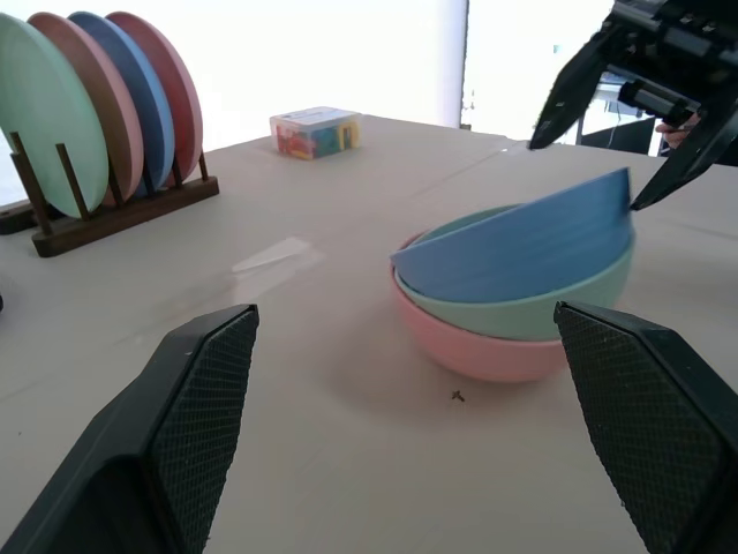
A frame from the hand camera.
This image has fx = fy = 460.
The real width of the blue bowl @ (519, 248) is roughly 4.3 cm.
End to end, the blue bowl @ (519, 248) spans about 11.7 cm.
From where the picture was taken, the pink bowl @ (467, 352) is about 24.4 cm away.
